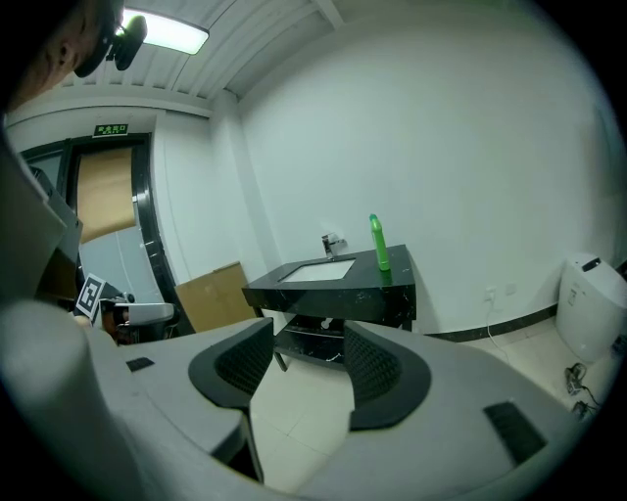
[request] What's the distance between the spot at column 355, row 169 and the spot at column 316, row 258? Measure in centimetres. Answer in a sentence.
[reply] A string stretched from the spot at column 355, row 169 to the spot at column 316, row 258 would measure 69 cm.
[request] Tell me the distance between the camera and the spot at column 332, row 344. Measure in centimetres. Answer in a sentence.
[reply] The distance from the camera to the spot at column 332, row 344 is 83 cm.
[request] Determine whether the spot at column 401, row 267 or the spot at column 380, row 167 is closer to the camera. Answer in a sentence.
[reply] Between the spot at column 380, row 167 and the spot at column 401, row 267, the nearer to the camera turns out to be the spot at column 401, row 267.
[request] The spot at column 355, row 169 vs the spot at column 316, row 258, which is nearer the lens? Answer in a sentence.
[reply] Weighing the spot at column 355, row 169 against the spot at column 316, row 258 for camera distance, the nearer is the spot at column 355, row 169.
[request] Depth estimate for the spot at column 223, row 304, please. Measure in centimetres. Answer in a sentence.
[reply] As far as I can tell, the spot at column 223, row 304 is 110 cm from the camera.
